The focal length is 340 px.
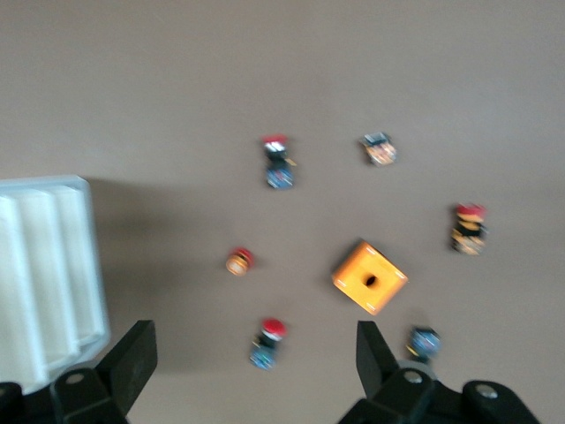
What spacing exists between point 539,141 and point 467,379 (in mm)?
412

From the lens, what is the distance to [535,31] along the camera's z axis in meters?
0.493

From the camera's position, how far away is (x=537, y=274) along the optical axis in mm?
555

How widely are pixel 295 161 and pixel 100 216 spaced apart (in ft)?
1.111

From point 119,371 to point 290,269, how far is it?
460 mm

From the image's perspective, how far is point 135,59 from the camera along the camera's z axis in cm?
52.4

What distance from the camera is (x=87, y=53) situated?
52.6 cm

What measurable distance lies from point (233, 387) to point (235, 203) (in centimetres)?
33.5

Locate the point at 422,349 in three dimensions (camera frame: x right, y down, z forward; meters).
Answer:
(0.228, 0.222, 0.564)

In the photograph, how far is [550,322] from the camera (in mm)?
568

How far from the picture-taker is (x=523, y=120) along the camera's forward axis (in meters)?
0.515

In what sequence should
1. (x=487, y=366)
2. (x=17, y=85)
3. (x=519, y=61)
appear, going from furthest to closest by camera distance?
(x=487, y=366), (x=17, y=85), (x=519, y=61)

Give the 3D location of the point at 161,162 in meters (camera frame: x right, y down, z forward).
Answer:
(-0.198, -0.087, 0.550)

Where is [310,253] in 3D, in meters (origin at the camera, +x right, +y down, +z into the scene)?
(0.042, 0.063, 0.565)

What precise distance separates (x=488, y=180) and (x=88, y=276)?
25.82 inches

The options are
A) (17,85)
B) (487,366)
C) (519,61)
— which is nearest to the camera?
(519,61)

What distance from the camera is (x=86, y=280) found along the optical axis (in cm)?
54.5

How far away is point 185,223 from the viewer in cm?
56.5

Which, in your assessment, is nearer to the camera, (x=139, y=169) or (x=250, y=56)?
(x=250, y=56)

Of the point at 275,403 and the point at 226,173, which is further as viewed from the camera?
the point at 275,403

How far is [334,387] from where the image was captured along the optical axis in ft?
1.989

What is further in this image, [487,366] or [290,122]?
[487,366]

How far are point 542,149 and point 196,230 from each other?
1.831ft
